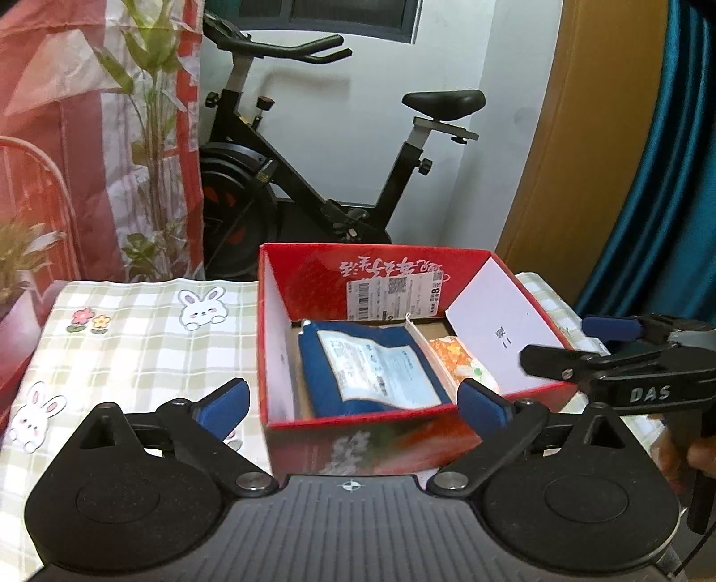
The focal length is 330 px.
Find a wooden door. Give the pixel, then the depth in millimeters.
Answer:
(582, 134), 560 millimeters

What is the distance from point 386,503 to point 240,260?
1.22 meters

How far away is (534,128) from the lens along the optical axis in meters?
0.70

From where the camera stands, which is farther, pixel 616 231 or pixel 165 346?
pixel 616 231

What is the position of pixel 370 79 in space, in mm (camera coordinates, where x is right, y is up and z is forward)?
(64, 826, 1033)

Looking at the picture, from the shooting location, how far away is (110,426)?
0.236 feet

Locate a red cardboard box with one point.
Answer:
(358, 276)

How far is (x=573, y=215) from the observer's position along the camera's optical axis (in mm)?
683

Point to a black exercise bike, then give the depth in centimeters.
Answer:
[293, 181], 101.1 centimeters

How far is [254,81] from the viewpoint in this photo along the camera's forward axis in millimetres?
1029

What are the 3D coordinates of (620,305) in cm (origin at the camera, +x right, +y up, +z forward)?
(77.9, -0.5, 74.7)

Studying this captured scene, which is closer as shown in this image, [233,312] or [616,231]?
[233,312]

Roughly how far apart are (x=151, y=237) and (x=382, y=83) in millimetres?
950

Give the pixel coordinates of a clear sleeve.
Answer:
[461, 361]

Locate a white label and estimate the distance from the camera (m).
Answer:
(376, 367), 0.343 m

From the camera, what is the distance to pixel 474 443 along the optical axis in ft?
0.93

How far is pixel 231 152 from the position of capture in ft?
3.04

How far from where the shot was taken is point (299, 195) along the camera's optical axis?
3.396 ft

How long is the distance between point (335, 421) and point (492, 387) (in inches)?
8.78

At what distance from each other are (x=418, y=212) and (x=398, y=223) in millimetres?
98

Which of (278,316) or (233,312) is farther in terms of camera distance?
(233,312)

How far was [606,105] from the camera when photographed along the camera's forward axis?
49.9 centimetres
